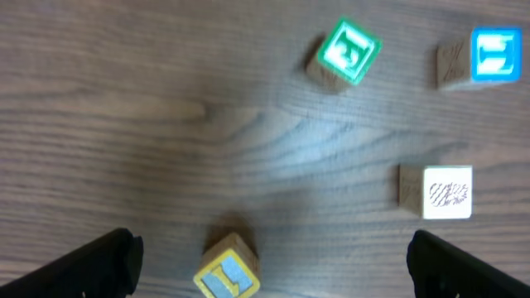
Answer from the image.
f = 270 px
[request] If the blue-faced cube at (479, 59) and the green-faced cube at (341, 62) exchange spots in this image, where does the blue-faced cube at (479, 59) sit relative to the green-faced cube at (341, 62), right or left?
A) right
B) left
[reply] B) left
[request] Drawing a vertical divider line midway between the green-faced cube at (341, 62) and the blue-faced cube at (479, 59), which side of it is the blue-faced cube at (479, 59) on, left or right?
A) right
B) left
[reply] A) right
